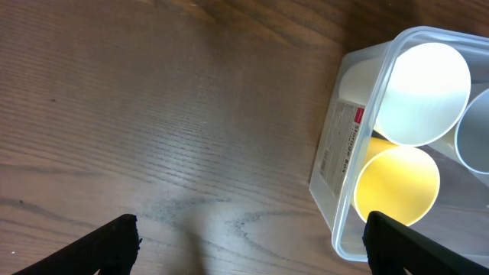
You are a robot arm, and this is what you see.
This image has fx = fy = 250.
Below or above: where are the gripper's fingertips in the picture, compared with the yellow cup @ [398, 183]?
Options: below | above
below
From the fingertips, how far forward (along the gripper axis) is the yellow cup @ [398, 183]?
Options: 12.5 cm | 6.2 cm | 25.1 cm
12.5 cm
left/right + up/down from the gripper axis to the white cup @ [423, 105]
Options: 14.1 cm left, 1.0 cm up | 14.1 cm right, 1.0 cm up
14.1 cm right, 1.0 cm up
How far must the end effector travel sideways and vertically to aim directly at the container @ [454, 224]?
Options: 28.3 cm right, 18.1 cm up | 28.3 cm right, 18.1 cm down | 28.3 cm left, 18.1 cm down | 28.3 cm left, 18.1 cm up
28.3 cm right, 18.1 cm down
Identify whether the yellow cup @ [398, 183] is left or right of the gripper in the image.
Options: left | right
right
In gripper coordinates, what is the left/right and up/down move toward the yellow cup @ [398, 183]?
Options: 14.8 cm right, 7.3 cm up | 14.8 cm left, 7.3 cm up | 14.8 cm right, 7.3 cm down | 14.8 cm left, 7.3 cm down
14.8 cm right, 7.3 cm down
